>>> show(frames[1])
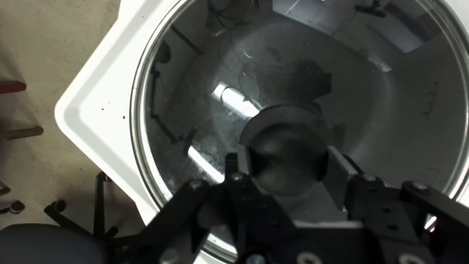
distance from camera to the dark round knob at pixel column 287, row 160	0.16 meters.
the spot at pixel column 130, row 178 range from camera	0.37 meters.
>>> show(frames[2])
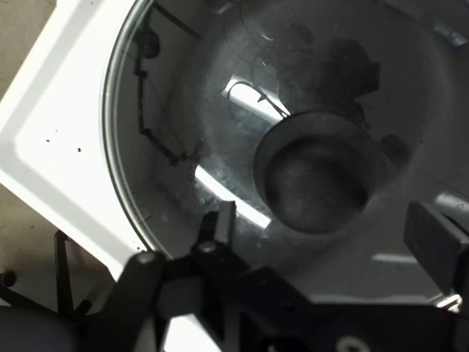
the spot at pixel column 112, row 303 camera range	0.09 meters.
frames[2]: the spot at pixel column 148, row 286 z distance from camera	0.10 meters.
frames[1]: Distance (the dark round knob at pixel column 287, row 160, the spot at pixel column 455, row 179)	0.13 meters.
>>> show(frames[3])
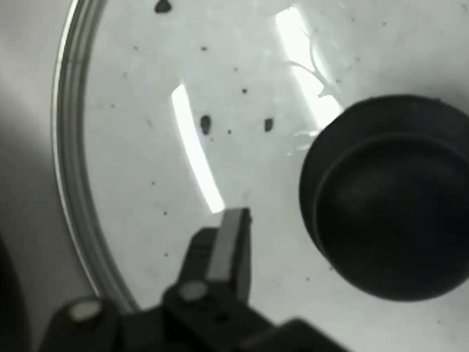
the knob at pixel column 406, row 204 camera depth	0.15 meters.
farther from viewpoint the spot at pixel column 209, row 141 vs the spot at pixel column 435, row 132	The spot at pixel column 209, row 141.
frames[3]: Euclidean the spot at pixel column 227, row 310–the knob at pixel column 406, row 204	0.06 meters.
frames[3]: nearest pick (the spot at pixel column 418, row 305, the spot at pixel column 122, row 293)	The spot at pixel column 418, row 305.
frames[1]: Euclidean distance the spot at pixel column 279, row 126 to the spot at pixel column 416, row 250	0.10 meters.
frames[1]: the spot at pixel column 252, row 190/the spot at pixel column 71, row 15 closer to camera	The spot at pixel column 252, row 190.
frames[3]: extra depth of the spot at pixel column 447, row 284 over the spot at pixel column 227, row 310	0.05 meters.
